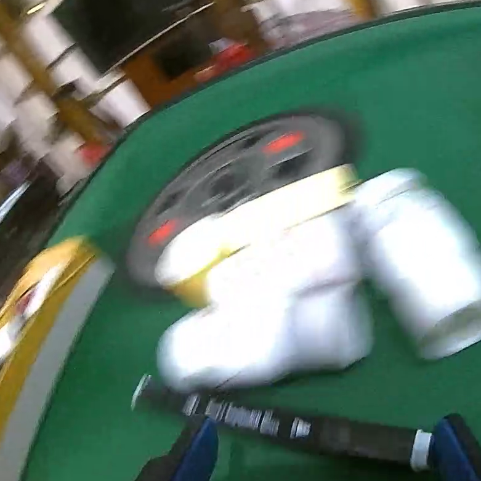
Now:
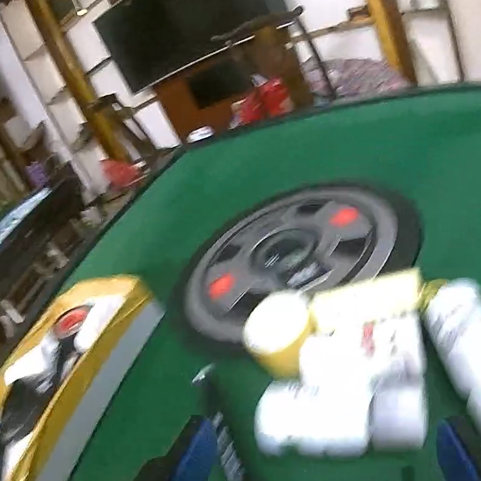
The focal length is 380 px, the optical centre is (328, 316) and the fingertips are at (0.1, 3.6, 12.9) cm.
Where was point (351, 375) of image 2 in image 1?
[267, 290]
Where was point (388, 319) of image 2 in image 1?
[305, 222]
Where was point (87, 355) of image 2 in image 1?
[34, 320]
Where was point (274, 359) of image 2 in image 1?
[185, 286]
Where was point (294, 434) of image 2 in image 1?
[207, 365]
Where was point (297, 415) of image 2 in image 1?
[209, 343]
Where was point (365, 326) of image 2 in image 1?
[280, 234]
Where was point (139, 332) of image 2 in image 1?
[86, 292]
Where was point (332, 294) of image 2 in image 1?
[244, 207]
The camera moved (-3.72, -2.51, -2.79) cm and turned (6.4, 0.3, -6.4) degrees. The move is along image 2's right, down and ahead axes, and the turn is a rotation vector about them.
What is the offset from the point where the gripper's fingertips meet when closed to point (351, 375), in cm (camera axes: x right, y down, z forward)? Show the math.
Match in image 1: (267, 290)
Lens distortion: small
With the camera's turn undone = (267, 290) rotated by (-6.4, -0.3, 6.4) degrees = (266, 326)
Shift in x = 266 − 351 = -85 px
Pixels from centre = 266 − 328 = -62 px
Depth = (focal length × move right − pixels from centre × move ahead) ÷ shift = (380 × (-3.72) − (-62) × (-2.79)) ÷ (-85) = (-1413.6 − 172.98) ÷ (-85) = -1586.58 ÷ (-85) = 18.7 cm
Right of the camera = (x − centre x) × depth ÷ focal length = (351 − 328) × 18.7 ÷ 380 = 1.1 cm
Down from the camera = (y − centre y) × depth ÷ focal length = (375 − 316) × 18.7 ÷ 380 = 2.9 cm
From the fingertips = (right, down, depth) − fingertips = (1.1, 2.9, 18.7) − (0.1, 3.6, 12.9) = (1.0, -0.7, 5.8) cm
Would the fingertips close on that exact spot? no
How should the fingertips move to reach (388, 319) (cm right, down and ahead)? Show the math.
Match in image 1: (305, 222)
Lens distortion: small
With the camera's turn undone = (305, 222) rotated by (-6.4, -0.3, 6.4) degrees = (312, 264)
Shift in x = 312 − 388 = -76 px
Pixels from centre = 312 − 328 = -16 px
Depth = (focal length × move right − pixels from centre × move ahead) ÷ shift = (380 × (-3.72) − (-16) × (-2.79)) ÷ (-76) = (-1413.6 − 44.64) ÷ (-76) = -1458.24 ÷ (-76) = 19.2 cm
Right of the camera = (x − centre x) × depth ÷ focal length = (388 − 328) × 19.2 ÷ 380 = 3.0 cm
Down from the camera = (y − centre y) × depth ÷ focal length = (319 − 316) × 19.2 ÷ 380 = 0.2 cm
From the fingertips = (right, down, depth) − fingertips = (3.0, 0.2, 19.2) − (0.1, 3.6, 12.9) = (2.9, -3.4, 6.3) cm
Would the fingertips close on that exact spot? no
